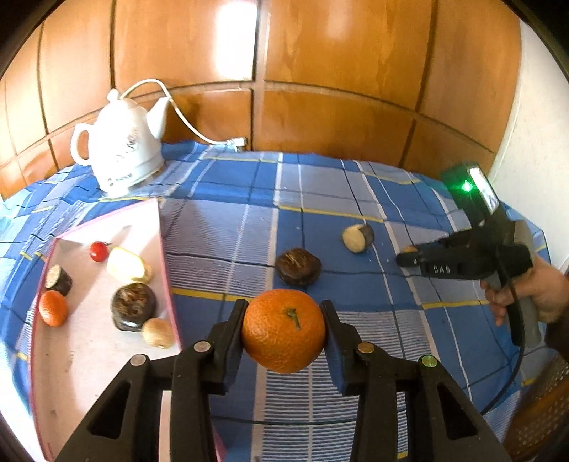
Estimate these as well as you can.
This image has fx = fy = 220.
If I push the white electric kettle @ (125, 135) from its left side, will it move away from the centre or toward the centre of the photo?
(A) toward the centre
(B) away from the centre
(A) toward the centre
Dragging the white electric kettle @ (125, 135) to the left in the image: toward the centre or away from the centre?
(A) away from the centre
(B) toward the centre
(A) away from the centre
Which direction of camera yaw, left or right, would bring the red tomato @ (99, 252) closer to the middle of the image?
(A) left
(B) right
(A) left
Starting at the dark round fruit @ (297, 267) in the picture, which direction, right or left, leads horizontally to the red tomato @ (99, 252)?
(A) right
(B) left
(B) left
